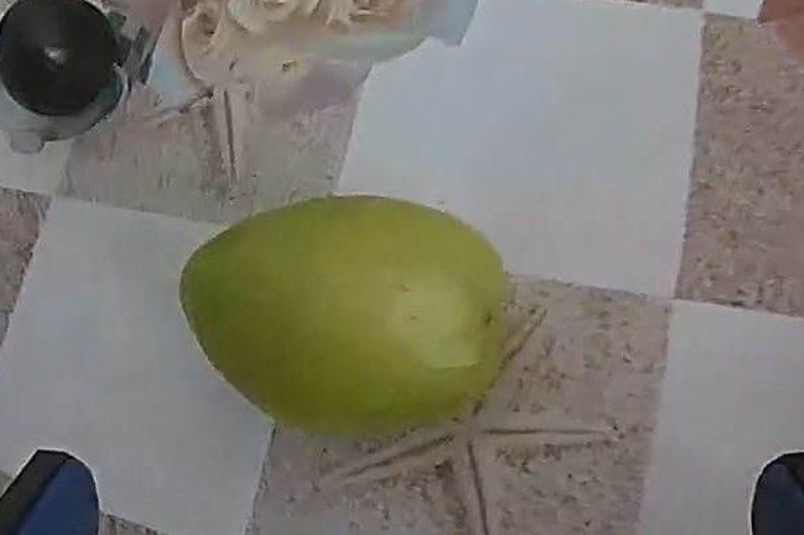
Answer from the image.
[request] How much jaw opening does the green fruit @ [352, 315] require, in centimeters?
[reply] Around 3.5 centimeters, I'd say.
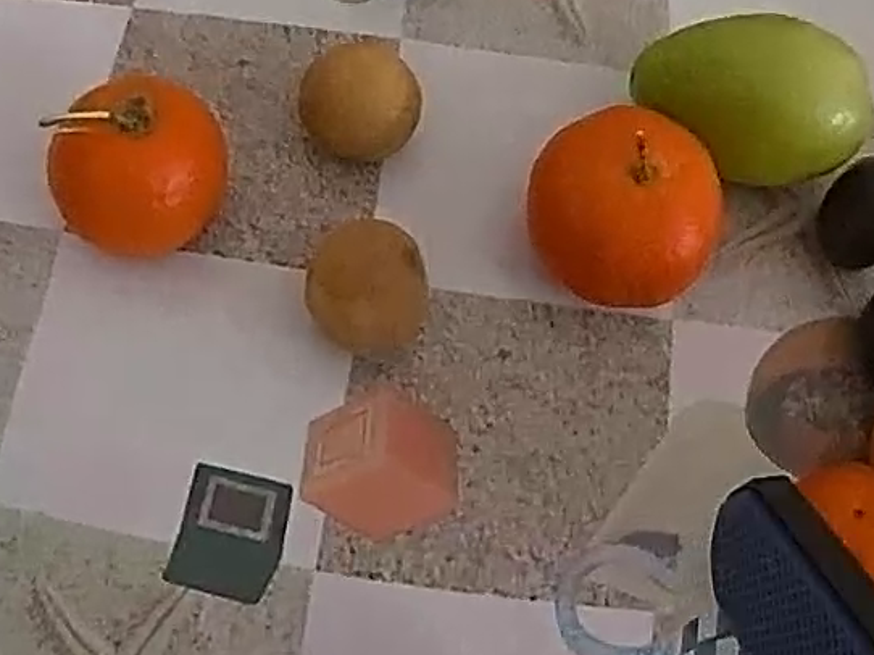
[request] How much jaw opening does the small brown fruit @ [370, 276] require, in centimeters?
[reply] Around 2.3 centimeters, I'd say.
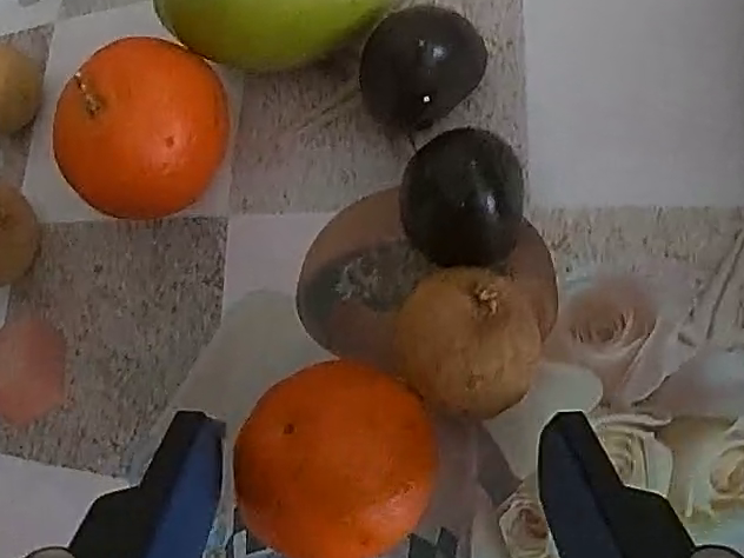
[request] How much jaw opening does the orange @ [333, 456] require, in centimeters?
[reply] Around 3.4 centimeters, I'd say.
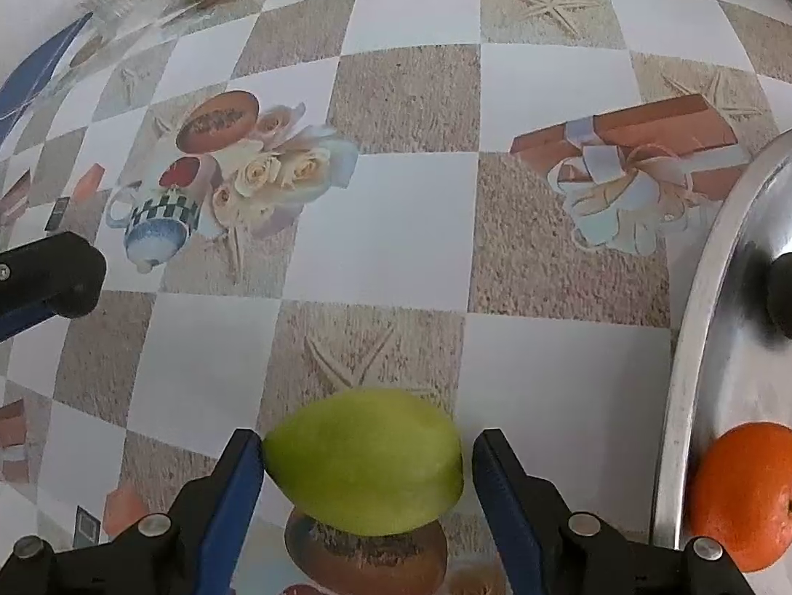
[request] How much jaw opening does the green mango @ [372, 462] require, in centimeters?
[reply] Around 5.2 centimeters, I'd say.
